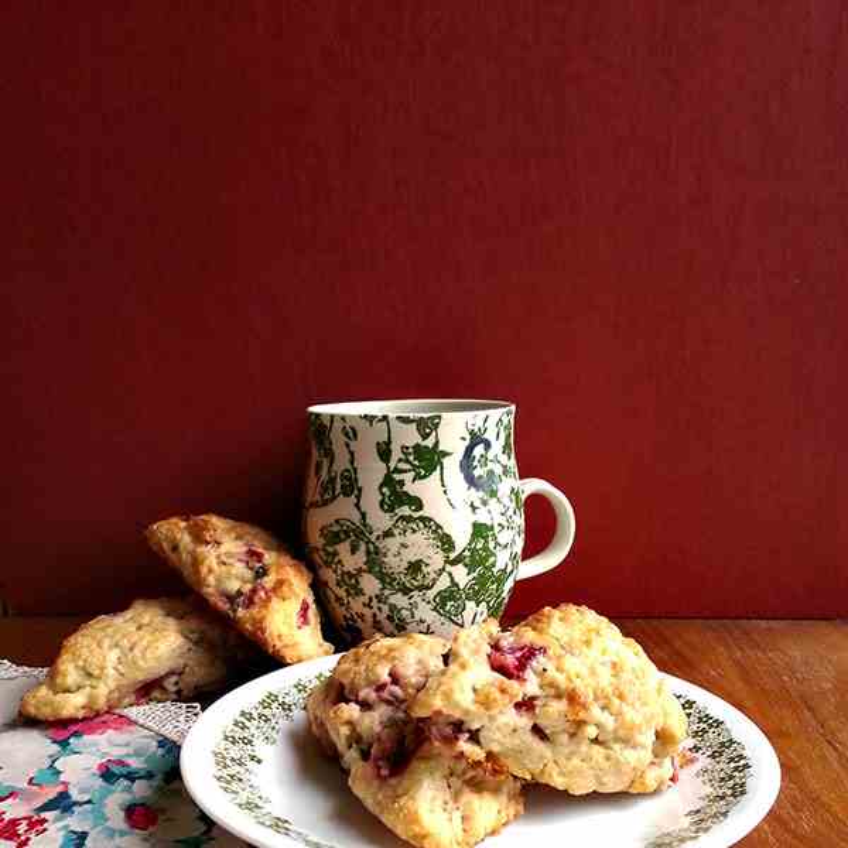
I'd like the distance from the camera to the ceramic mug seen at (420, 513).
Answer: 56.8 centimetres
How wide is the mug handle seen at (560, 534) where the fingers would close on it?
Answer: 2.7 centimetres
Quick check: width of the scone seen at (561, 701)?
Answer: 7.9 centimetres
